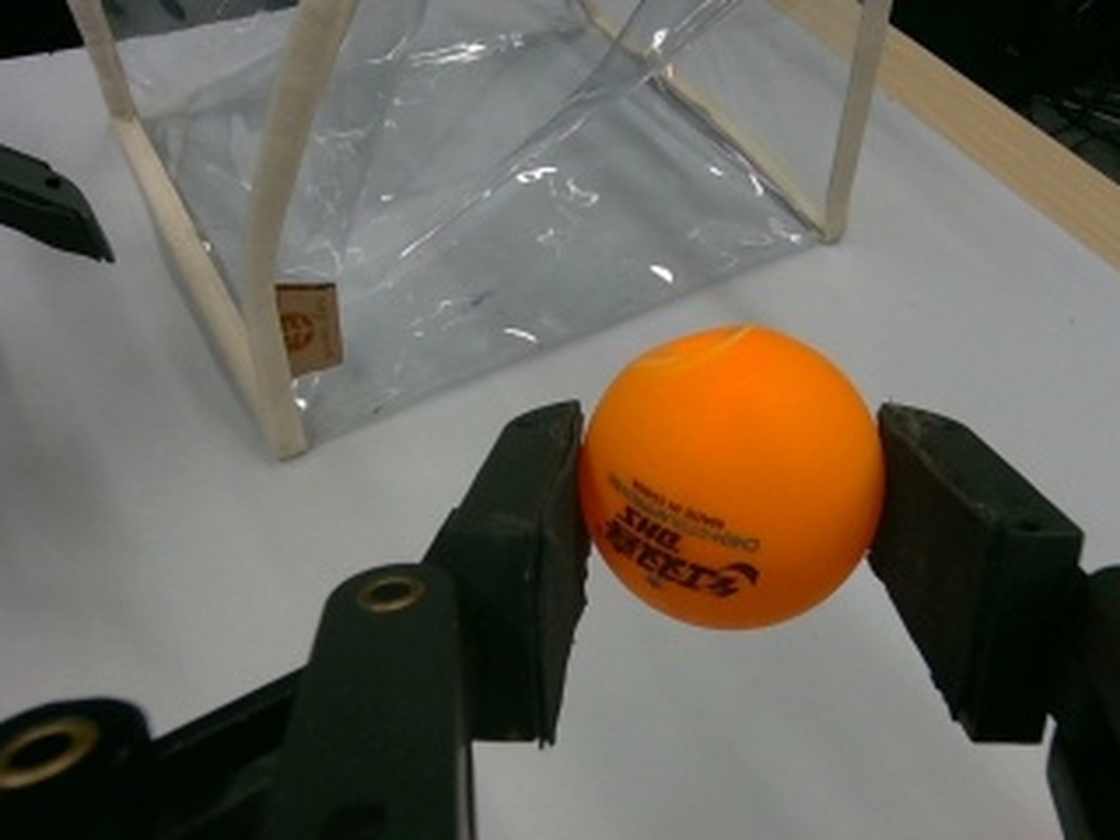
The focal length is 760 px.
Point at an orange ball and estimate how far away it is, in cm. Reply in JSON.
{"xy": [733, 477], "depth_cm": 7.3}
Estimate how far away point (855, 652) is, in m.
0.234
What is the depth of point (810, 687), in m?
0.227
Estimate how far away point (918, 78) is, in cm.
48.0
